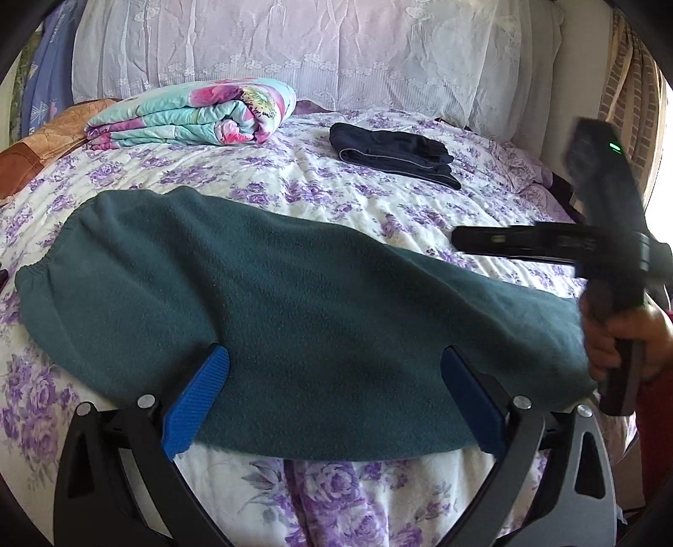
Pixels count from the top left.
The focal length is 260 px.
The bed located at (379, 198) lies at a distance from the folded dark garment located at (396, 154) of about 7.9 in.
The straight-line distance between the flowered quilt located at (194, 114) and the point at (402, 365) is 19.3 in.
Of the two, the bed located at (379, 198) and the point at (201, 250), the farther is the bed located at (379, 198).
As far as I can tell, the flowered quilt located at (194, 114) is 13.5 in from the camera.
Taking depth into account, the point at (201, 250) and the point at (310, 327) are 2.8 in apart.
From the viewpoint of this photo, the folded dark garment located at (396, 154) is 18.1 in away.
